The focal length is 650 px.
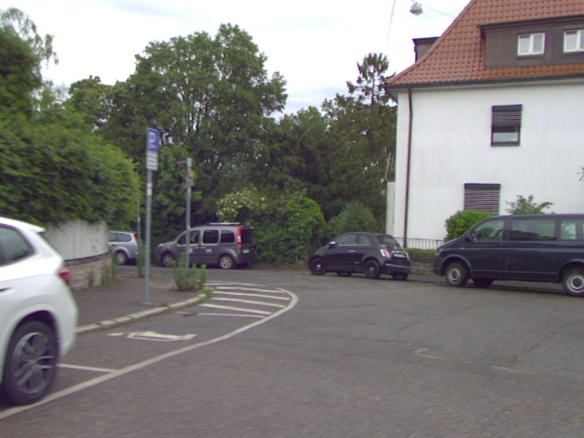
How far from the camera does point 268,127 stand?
3203 cm

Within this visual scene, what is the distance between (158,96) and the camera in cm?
3121

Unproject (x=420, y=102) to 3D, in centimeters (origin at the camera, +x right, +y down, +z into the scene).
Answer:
(478, -431, 2630)

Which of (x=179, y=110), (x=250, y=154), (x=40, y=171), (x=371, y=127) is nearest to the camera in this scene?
(x=40, y=171)

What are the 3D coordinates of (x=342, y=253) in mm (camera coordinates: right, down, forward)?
(1556, 1073, 22061)

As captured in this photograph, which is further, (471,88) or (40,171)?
(471,88)

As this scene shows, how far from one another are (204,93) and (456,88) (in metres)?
13.0

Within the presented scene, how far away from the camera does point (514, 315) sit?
11753 mm

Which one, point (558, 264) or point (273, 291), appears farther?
point (558, 264)

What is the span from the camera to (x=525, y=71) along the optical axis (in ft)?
81.8

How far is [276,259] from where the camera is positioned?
2818cm

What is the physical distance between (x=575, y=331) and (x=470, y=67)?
17.3 m

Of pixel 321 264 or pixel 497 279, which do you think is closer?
pixel 497 279

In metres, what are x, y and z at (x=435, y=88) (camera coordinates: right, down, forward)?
(5.26, -4.77, 26.15)

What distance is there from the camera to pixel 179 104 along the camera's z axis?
2952 cm

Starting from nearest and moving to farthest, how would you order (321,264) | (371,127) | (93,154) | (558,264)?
(93,154) → (558,264) → (321,264) → (371,127)

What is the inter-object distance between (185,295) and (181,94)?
20517 mm

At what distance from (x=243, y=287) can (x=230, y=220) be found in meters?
12.0

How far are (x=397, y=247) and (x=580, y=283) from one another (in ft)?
18.3

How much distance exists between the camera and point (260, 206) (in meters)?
28.4

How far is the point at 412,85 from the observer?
2591cm

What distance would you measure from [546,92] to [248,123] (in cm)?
1229

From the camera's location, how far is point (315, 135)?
32557 millimetres
